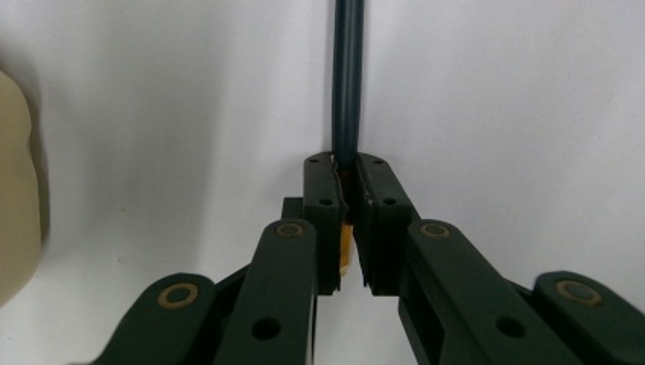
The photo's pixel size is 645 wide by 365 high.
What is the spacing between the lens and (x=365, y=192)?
81 millimetres

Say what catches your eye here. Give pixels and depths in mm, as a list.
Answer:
- stick (347, 75): 90 mm

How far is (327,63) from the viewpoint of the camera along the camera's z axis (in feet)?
0.311

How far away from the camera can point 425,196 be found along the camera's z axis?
0.111 meters

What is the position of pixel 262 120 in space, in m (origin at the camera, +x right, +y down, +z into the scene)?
(-0.018, -0.019, 0.100)

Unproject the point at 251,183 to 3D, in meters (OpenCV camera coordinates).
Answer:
(-0.023, 0.000, 0.108)

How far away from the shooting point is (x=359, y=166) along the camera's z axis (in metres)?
0.090

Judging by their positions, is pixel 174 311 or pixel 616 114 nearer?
pixel 174 311

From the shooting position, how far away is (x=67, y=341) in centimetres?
13.1

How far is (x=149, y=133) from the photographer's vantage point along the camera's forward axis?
101 mm

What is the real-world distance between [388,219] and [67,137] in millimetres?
99

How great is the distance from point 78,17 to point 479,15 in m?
0.110

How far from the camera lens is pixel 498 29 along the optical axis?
0.304 ft

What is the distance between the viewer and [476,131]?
0.340 ft

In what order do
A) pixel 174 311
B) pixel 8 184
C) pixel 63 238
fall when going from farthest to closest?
pixel 63 238 > pixel 8 184 > pixel 174 311

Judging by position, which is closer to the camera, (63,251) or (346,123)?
(346,123)

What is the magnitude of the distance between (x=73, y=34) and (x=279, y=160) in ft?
0.217

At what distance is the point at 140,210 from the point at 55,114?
37 mm
